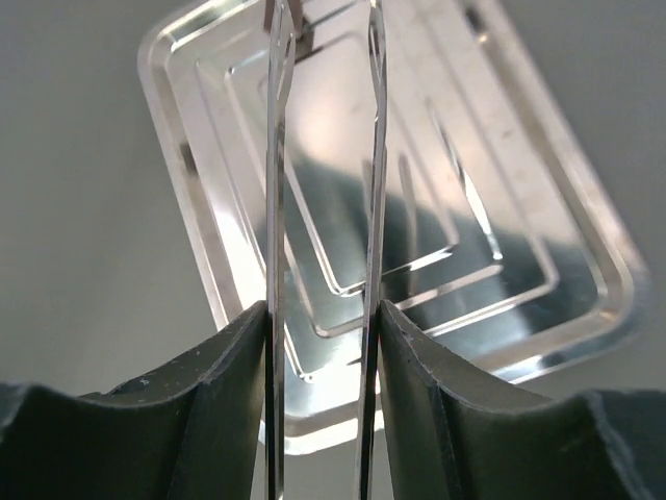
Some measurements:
Q: Need depth of point (215, 470) from the camera. (in mm)
A: 74
Q: Work out how far point (591, 200) is from point (215, 470). (in mm)
A: 253
Q: Do you think point (256, 308) or point (477, 165) is closer to the camera?
A: point (256, 308)
Q: Please give distance of point (311, 407) from point (530, 100). (in mm)
A: 244
Q: Please tell me the depth of point (591, 200) as seen from the camera. (in mm)
A: 241
Q: Tell me how far into the scene point (530, 100) sits, measured from the camera. (in mm)
A: 258
